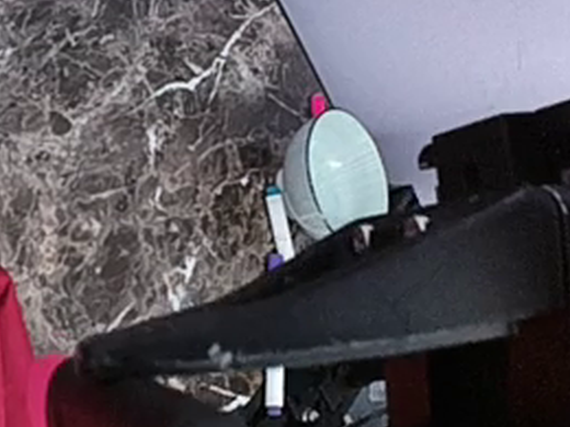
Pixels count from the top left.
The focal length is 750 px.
> Could you work out the distance between pixel (384, 141) and pixel (64, 246)? Answer in cm. Reply in plain English.
Somewhere around 42.9 cm.
> Where along the depth axis is pixel (64, 246), counting from the camera? Answer in cm. Reply in plain English.
Its depth is about 43.8 cm.
> pixel (384, 141) vs pixel (237, 145), which is further away
Reply in plain English.
Pixel (384, 141), it's more distant.
